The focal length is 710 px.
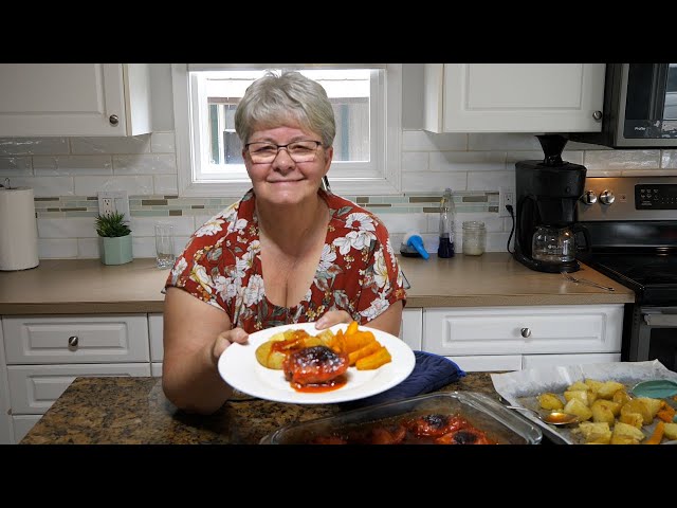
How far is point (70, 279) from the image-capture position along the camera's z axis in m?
2.78

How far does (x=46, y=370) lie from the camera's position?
2574mm

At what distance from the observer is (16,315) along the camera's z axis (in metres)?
2.51

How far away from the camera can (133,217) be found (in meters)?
3.10

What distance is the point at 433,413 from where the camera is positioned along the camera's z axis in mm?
1196

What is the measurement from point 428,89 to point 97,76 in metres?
1.30

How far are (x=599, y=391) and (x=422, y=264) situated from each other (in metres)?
1.69

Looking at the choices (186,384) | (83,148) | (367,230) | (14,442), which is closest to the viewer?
(186,384)

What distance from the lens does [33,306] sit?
2488mm

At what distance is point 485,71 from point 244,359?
1.85 meters

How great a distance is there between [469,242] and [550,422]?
1.91m

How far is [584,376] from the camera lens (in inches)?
56.6

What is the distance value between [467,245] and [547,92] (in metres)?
0.74

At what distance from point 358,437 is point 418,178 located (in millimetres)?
2126

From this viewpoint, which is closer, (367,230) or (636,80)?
(367,230)

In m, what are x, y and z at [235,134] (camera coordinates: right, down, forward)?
(-0.45, -0.52, 3.13)

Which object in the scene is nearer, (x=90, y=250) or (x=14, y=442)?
(x=14, y=442)

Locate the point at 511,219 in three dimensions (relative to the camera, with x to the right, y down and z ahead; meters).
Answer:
(0.77, -0.15, 3.17)

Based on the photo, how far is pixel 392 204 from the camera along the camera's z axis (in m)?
3.13

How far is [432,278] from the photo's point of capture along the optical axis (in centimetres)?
274

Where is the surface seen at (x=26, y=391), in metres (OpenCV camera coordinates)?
(-1.13, 0.50, 2.59)

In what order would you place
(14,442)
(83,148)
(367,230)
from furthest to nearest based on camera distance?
(83,148)
(14,442)
(367,230)
